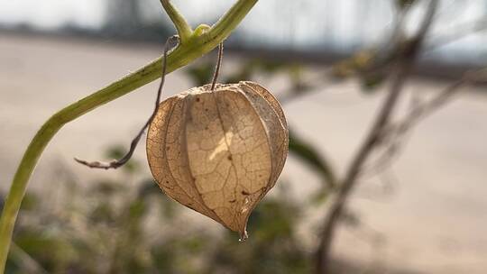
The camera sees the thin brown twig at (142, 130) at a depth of 8.0 inches.
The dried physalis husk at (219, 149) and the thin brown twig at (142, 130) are 0.9 inches apart.
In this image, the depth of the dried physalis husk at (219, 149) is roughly 8.8 inches.
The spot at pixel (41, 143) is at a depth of 7.9 inches.
